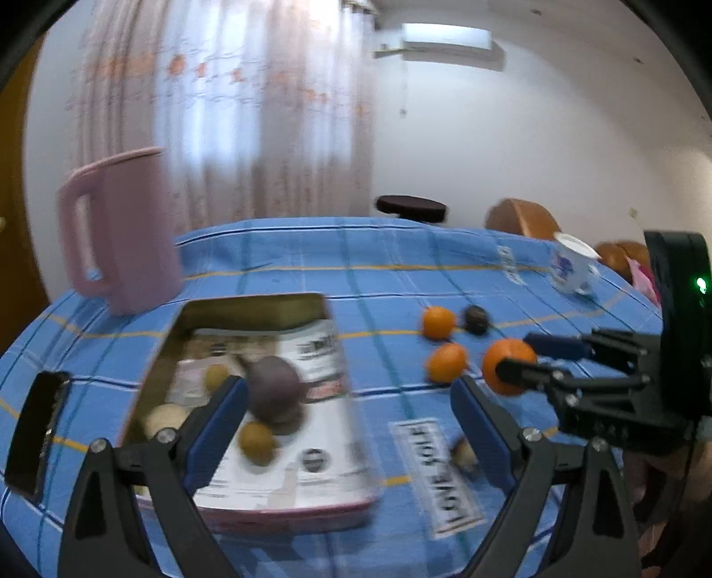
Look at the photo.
1. What's the distance to pixel (346, 203) from the camera position?
(1) 9.66 m
(2) 4.55 m
(3) 2.15 m
3
2. Please report how much more distance separates the camera from pixel (423, 131) than from pixel (195, 206).
(1) 2.41 m
(2) 1.15 m
(3) 5.05 m
(4) 10.59 m
2
3. what is distance of pixel (400, 142) to the camera
(1) 0.57 m
(2) 1.12 m
(3) 2.22 m
(4) 0.28 m
3
4. Pixel (469, 148) is how far from the camera?
(1) 2.03 m
(2) 1.22 m
1
